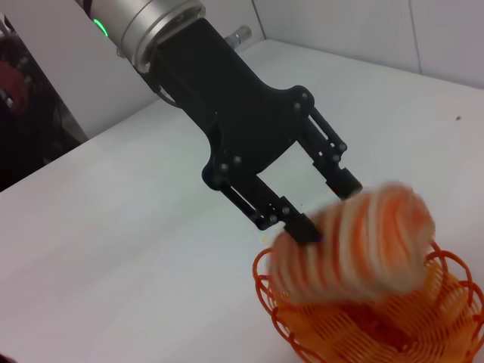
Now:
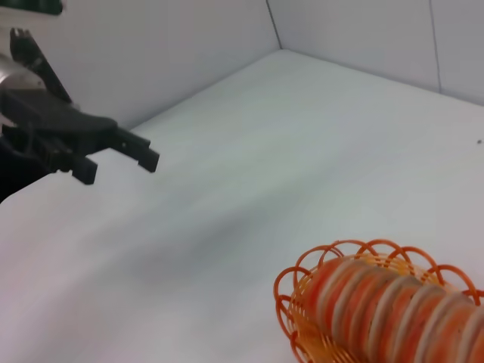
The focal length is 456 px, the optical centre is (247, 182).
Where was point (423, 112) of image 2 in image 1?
[404, 93]
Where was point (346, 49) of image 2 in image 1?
[329, 35]
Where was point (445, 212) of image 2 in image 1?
[425, 188]
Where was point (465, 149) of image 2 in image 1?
[444, 127]
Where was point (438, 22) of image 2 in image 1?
[416, 4]
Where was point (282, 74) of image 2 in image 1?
[267, 63]
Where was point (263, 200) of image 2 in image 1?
hidden
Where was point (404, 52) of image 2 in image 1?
[385, 36]
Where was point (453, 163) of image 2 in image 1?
[433, 141]
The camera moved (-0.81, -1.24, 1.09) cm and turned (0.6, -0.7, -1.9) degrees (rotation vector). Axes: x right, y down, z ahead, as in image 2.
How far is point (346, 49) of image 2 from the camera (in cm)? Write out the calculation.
In image 1: (329, 35)
Lens distortion: small
Without the rotation = (329, 35) rotated by (-0.6, 0.7, 1.9) degrees = (339, 43)
Disparity in x = 339 - 346 = -7 px, too small to triangulate
Depth by eye ~ 75.4 cm
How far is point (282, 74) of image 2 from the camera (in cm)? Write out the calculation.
In image 1: (267, 63)
Lens distortion: small
Without the rotation = (267, 63) rotated by (-0.6, 0.7, 1.9) degrees = (276, 69)
Disparity in x = 276 - 282 = -6 px, too small to triangulate
Depth by eye ~ 84.3 cm
